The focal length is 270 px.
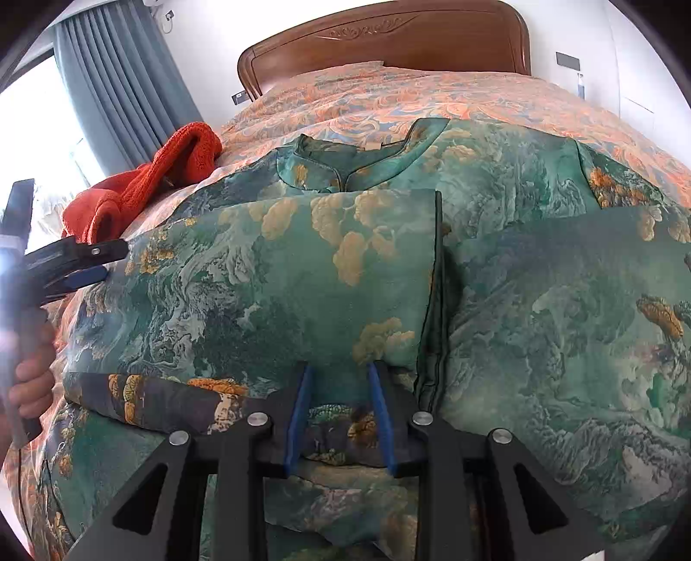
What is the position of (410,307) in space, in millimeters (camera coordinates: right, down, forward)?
(27, 4, 99)

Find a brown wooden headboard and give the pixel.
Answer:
[388, 39]

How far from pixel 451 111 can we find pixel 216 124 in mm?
2225

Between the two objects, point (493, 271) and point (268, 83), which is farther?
point (268, 83)

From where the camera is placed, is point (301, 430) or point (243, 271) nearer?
point (301, 430)

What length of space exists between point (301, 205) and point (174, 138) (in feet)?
1.543

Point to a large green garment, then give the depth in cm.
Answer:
(518, 268), 11.6 cm

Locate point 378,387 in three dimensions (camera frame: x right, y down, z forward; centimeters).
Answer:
(1.3, 3.1, 8.8)

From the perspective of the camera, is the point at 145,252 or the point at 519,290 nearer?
the point at 519,290

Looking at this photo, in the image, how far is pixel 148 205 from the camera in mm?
418

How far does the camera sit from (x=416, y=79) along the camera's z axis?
0.767 meters

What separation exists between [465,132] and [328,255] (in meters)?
0.142

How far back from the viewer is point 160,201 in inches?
15.92

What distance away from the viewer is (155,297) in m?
0.142

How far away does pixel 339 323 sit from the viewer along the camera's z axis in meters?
0.107

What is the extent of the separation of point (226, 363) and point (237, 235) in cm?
7.0

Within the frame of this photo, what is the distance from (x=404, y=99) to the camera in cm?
50.5

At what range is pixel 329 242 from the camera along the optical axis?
0.116 metres

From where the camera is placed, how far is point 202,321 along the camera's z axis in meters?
0.125
